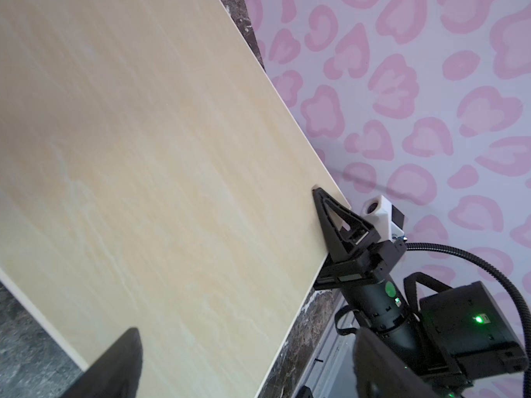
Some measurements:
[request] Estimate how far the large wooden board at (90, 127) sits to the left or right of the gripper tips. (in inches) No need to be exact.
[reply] 4 to the left
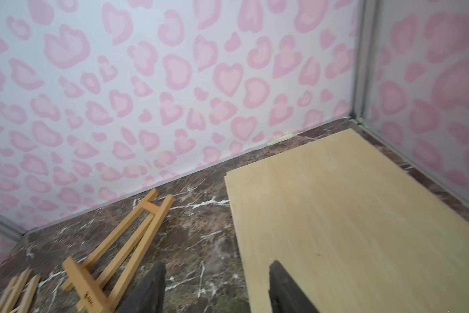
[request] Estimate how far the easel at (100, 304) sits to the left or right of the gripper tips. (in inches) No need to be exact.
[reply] 8 to the left
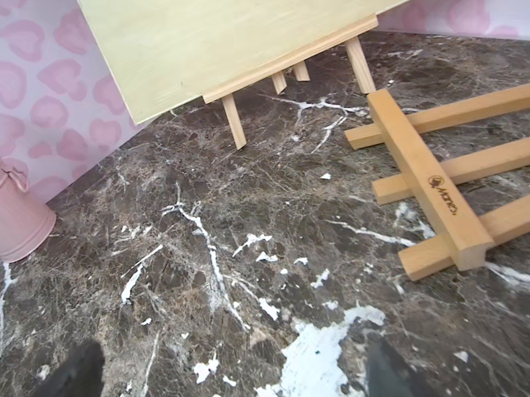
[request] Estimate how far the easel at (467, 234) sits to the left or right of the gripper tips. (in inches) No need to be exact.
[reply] 6 to the right
